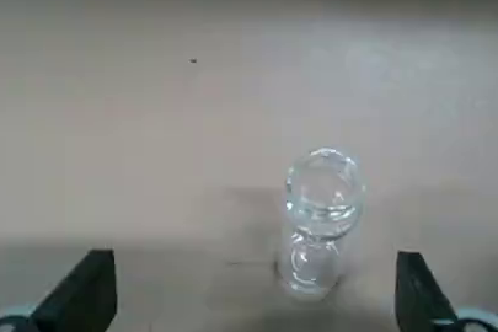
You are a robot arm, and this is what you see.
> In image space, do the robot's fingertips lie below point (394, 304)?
No.
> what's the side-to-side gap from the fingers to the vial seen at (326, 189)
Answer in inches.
About 0.9 inches to the right, I think.
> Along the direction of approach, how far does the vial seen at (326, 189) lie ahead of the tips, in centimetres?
1.3 centimetres or so.
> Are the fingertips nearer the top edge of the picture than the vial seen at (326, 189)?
No.
